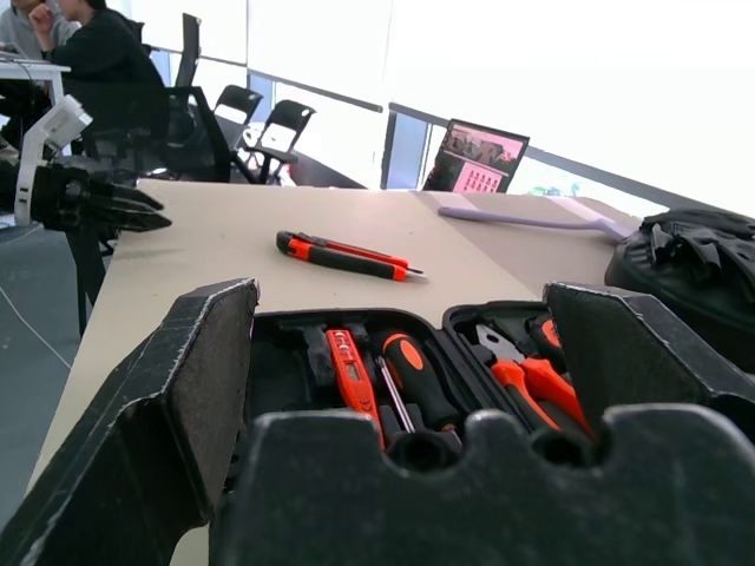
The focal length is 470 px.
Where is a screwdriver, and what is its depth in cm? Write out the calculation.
Location: (413, 372)
Edges: (405, 392), (435, 374)
Span in pixels = √((435 − 405)² + (392 − 374)²) = 35 px
Physical span ≈ 2.2 cm
Depth = focal length × physical span / span in pixels = 470 × 2.2 / 35 = 29.5 cm
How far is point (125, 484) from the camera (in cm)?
5.5
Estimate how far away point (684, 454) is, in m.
0.047
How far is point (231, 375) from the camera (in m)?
0.083
